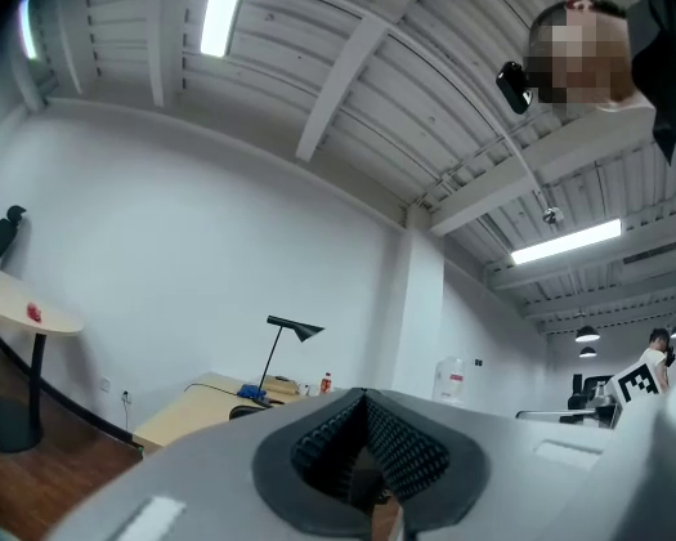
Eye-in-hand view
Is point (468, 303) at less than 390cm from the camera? Yes
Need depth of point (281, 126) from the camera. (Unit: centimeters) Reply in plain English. The depth of point (281, 126) is 190.8cm.
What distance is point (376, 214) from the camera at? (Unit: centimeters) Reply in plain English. Measured from the camera, point (376, 214) is 218.1cm away.
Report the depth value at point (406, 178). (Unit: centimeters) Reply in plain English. The camera sees point (406, 178) at a depth of 210.5cm.
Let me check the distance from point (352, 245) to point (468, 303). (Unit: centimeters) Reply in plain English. The 3D distance between point (352, 245) and point (468, 303) comes to 206.9cm.
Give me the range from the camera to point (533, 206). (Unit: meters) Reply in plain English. Relative to the camera, point (533, 206) sits at a depth of 1.627m.
